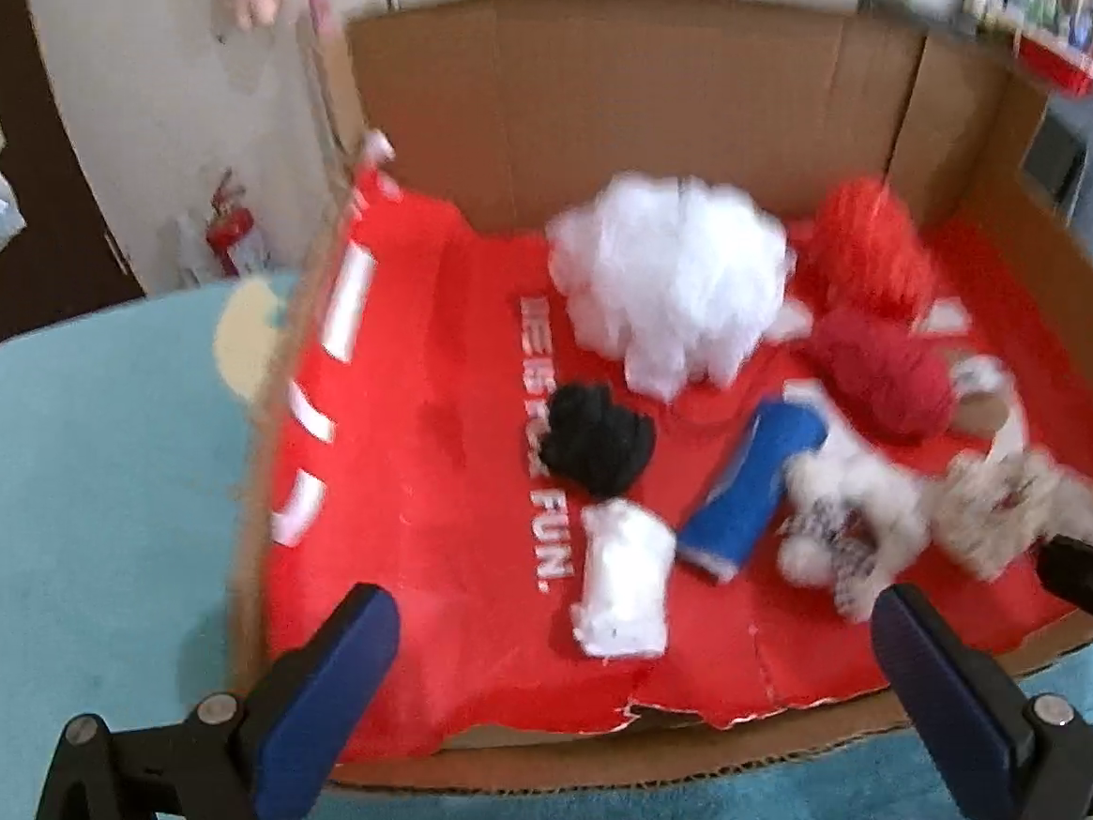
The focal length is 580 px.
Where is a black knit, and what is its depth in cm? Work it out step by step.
Location: (600, 435)
Edges: (547, 410), (645, 469)
Span in the image = √((645 - 547)² + (469 - 410)²) = 114 px
Real span ≈ 3.9 cm
Distance from the camera = focal length × real span / span in the image = 580 × 3.9 / 114 = 19.8 cm
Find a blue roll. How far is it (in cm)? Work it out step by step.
Location: (751, 492)
Edges: (726, 465), (781, 500)
Span in the image = √((781 - 726)² + (500 - 465)²) = 65 px
Real span ≈ 2.3 cm
Distance from the camera = focal length × real span / span in the image = 580 × 2.3 / 65 = 20.5 cm
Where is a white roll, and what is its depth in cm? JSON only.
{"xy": [624, 590], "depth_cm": 17.0}
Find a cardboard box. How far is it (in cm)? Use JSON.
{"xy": [633, 83], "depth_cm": 23.8}
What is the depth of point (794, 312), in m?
0.279
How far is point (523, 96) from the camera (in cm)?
23.4
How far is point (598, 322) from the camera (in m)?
0.219
